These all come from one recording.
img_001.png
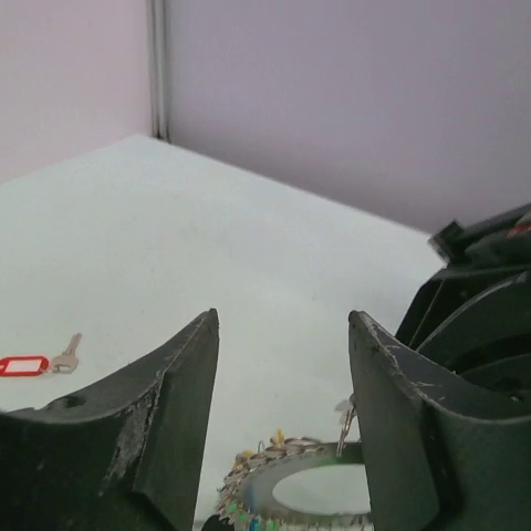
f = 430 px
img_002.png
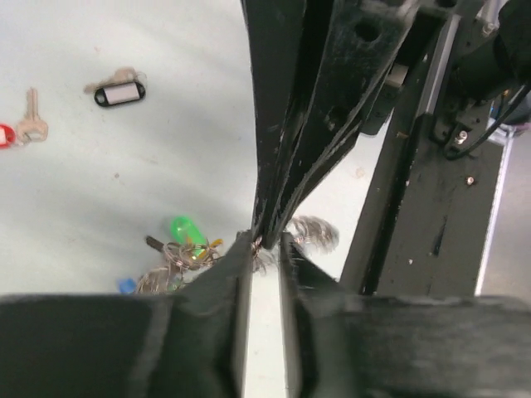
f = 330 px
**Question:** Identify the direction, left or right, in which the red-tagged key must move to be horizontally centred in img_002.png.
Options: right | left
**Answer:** right

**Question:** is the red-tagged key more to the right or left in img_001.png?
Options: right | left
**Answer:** left

